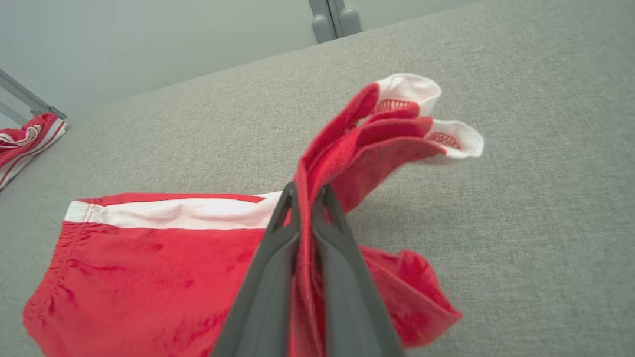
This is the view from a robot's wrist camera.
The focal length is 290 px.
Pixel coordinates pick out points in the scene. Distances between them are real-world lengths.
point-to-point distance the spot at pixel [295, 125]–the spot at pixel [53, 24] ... 33 inches
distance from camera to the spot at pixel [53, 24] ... 26 inches
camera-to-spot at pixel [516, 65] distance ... 10 inches
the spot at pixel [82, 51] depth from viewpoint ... 29 inches
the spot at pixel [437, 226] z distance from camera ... 8 inches
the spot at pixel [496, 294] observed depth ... 7 inches
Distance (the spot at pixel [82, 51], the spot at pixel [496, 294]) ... 40 inches
